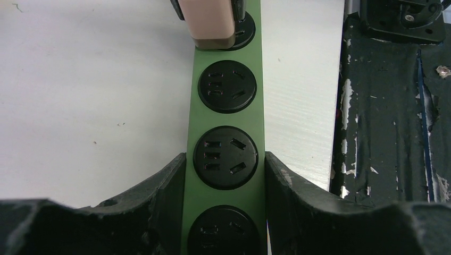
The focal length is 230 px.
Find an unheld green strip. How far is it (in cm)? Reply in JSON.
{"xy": [244, 197], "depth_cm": 12.4}
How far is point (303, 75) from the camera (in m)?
0.20
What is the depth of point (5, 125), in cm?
17.5
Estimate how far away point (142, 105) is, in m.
0.18
